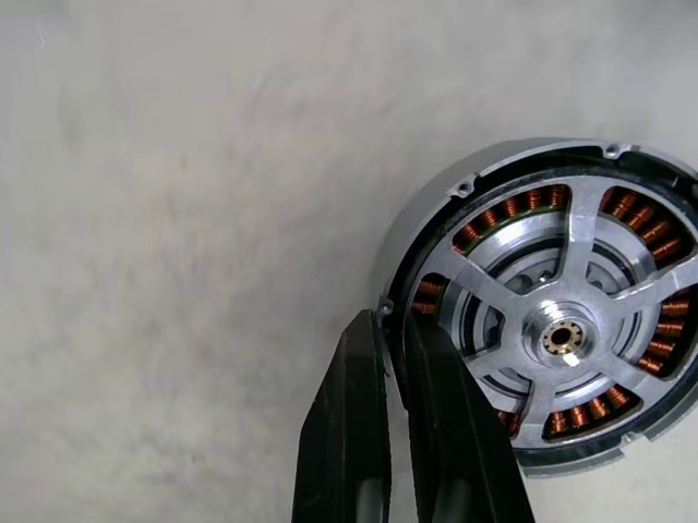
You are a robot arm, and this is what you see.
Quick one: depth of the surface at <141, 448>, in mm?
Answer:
135 mm
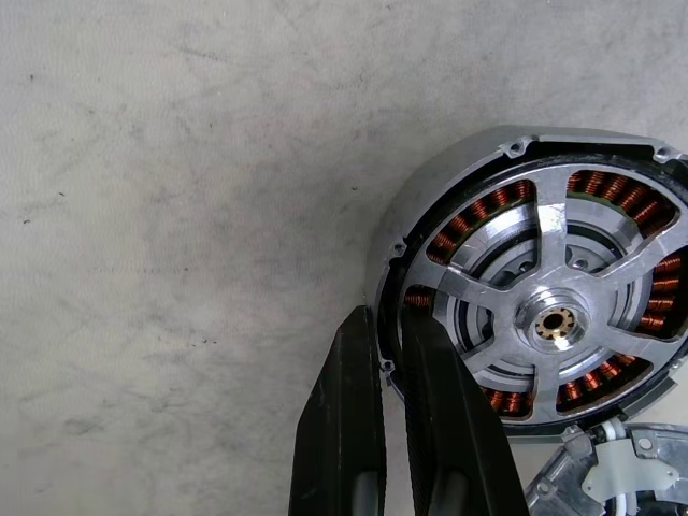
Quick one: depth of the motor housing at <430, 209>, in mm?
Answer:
92 mm
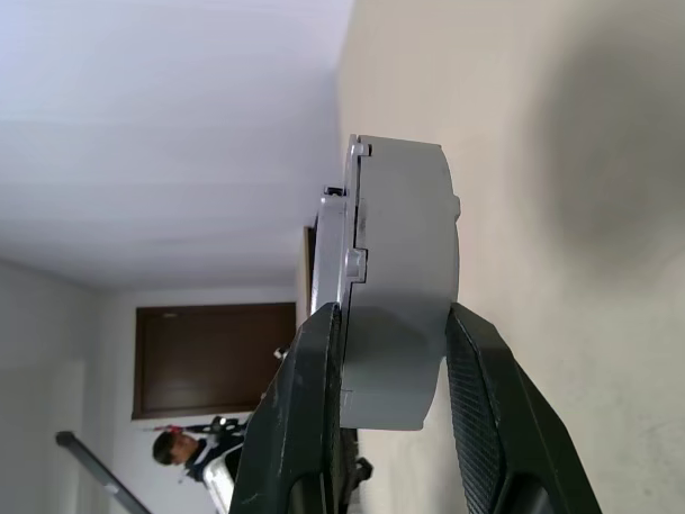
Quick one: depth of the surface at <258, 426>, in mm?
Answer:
68 mm
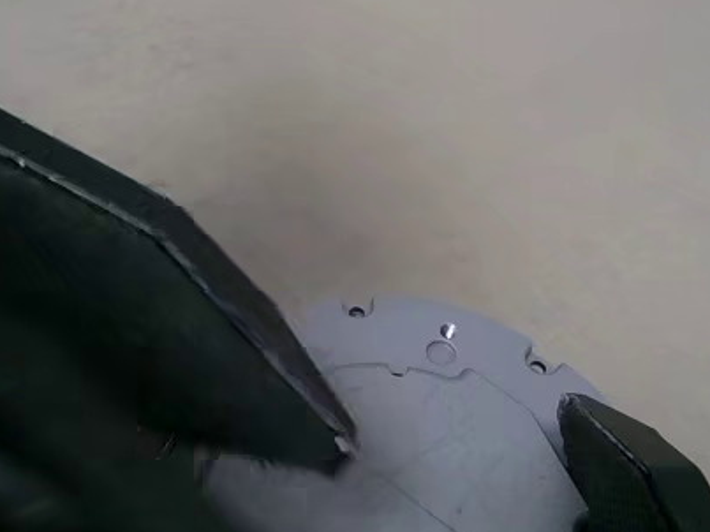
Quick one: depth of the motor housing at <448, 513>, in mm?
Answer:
87 mm
